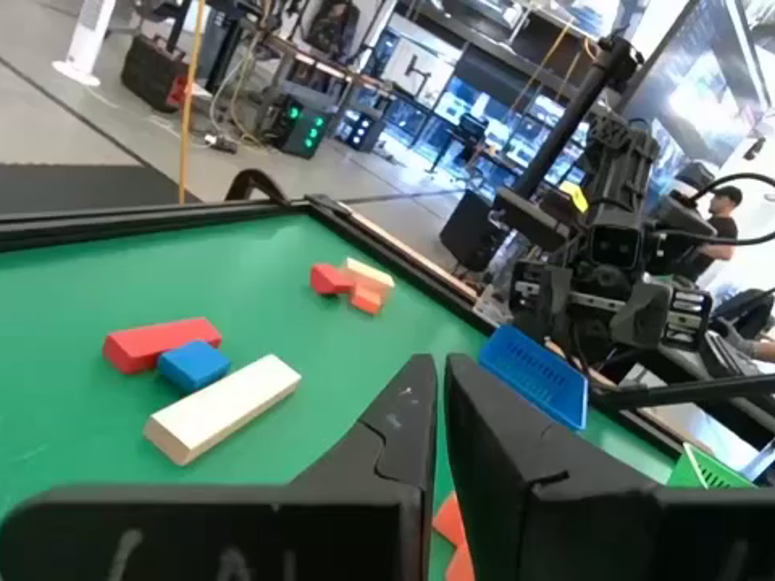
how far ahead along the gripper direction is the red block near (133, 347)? About 7.2 inches
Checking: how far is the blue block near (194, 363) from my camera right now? About 12.5 inches
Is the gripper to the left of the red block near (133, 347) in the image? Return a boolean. False
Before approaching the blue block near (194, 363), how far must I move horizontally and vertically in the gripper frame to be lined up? 5.1 inches left, 3.6 inches down
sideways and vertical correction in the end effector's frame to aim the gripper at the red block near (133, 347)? 6.4 inches left, 3.1 inches down
